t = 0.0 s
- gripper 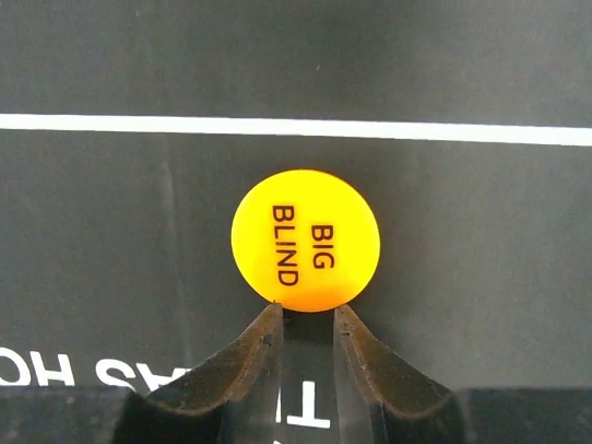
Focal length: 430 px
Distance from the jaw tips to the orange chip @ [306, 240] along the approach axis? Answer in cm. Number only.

1.3

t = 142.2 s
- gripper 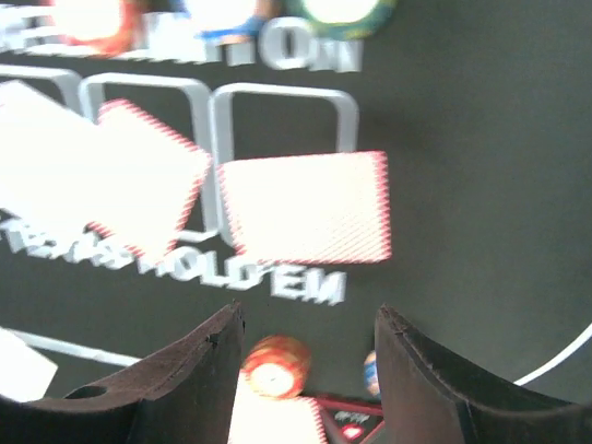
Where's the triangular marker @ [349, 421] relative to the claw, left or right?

right

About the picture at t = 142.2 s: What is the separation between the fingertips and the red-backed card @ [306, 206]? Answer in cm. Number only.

10.4

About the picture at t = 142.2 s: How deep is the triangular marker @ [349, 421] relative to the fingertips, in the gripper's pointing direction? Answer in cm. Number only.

2.9

